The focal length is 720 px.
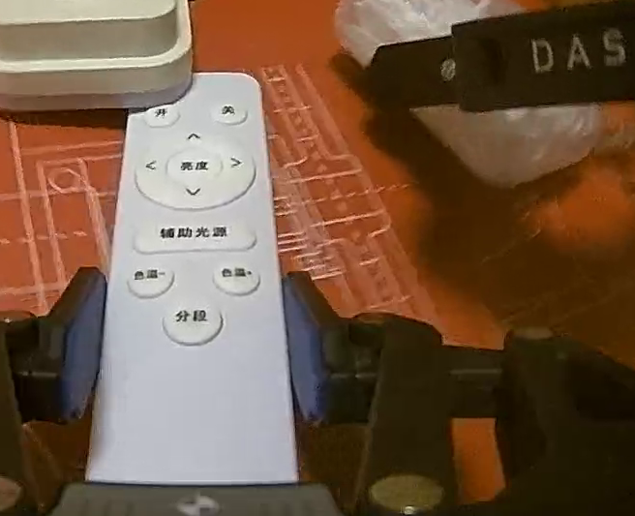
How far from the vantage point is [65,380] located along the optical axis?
0.101 m

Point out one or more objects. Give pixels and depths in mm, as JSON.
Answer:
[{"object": "white plug adapter", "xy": [86, 25], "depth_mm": 174}, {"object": "white remote", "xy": [195, 262], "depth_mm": 151}]

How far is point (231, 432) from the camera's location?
0.122m

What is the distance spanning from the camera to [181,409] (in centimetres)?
12.4

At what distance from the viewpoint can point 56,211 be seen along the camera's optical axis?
0.594 feet

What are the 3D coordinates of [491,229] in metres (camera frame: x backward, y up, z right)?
(-0.220, 0.007, 0.054)

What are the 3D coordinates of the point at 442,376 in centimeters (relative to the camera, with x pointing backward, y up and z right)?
(-9.1, -1.5, 1.6)

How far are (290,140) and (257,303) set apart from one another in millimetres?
87

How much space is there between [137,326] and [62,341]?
1.26 inches

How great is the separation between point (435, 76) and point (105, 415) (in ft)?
0.379

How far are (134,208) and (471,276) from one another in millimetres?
100

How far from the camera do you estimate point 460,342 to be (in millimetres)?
194

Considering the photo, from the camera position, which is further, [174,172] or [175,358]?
[174,172]

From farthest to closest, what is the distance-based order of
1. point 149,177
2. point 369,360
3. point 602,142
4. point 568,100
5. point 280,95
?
point 602,142
point 280,95
point 149,177
point 568,100
point 369,360

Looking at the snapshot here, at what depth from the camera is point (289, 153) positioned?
21.6 centimetres

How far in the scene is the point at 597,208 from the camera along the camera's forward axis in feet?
0.788

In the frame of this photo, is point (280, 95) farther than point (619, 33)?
Yes

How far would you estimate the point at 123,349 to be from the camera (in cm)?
13.2
